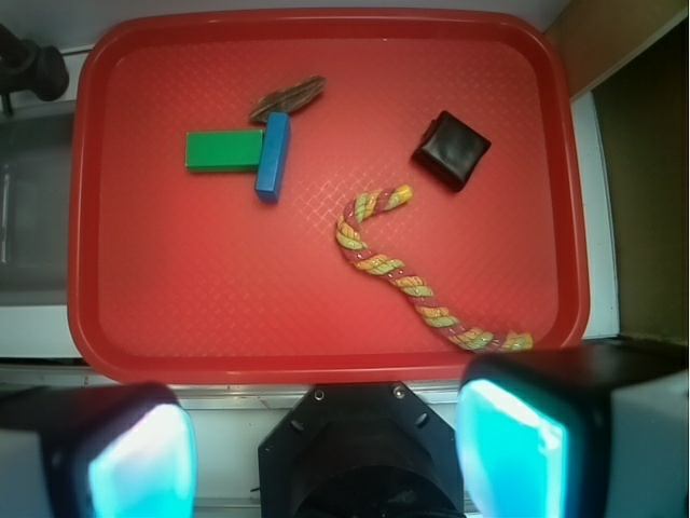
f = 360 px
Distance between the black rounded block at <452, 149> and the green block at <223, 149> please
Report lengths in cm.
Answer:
17.5 cm
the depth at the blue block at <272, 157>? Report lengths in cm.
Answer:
25.7 cm
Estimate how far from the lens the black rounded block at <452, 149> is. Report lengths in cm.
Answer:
26.6 cm
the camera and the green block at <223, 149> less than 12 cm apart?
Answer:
No
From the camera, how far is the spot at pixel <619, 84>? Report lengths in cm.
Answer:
27.3 cm
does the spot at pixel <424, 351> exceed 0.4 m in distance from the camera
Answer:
No
